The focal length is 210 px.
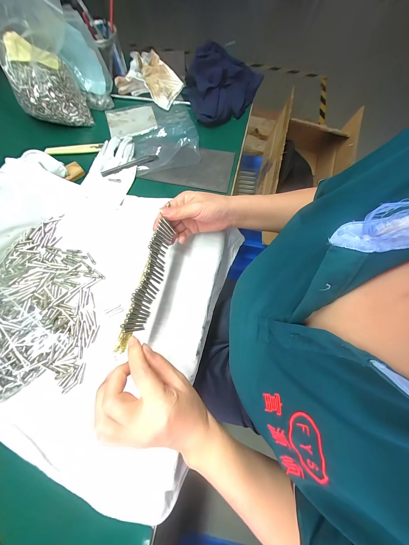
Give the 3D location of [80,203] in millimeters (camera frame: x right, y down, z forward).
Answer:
(-243, -135, 416)

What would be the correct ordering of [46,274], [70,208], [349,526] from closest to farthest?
[349,526]
[46,274]
[70,208]

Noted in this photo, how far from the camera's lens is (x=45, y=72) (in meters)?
0.420

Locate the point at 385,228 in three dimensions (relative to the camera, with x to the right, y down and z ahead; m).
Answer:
(0.129, -0.031, 0.151)

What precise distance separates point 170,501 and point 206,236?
39.2 cm

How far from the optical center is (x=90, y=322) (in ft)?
1.133

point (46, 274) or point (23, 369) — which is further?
point (46, 274)

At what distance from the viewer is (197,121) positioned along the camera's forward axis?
497 millimetres

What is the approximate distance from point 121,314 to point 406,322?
13.66 inches

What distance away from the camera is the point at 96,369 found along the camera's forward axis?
1.063 feet

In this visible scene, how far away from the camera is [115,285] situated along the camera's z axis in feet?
1.208

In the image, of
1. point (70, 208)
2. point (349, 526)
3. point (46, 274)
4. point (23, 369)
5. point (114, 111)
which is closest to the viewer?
point (349, 526)

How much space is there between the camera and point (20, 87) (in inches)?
16.54

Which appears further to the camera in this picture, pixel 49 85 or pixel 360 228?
pixel 49 85

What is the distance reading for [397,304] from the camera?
0.485 ft

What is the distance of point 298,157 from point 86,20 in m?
0.615

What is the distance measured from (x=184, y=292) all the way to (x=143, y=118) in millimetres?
440

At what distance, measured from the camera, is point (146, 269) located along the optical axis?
0.917 feet

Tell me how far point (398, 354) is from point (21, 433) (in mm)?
440

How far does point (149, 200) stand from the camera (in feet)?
1.403

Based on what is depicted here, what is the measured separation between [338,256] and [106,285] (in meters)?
0.343

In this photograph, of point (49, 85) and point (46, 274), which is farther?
point (49, 85)

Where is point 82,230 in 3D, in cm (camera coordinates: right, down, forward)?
(-23.1, -7.9, 40.3)
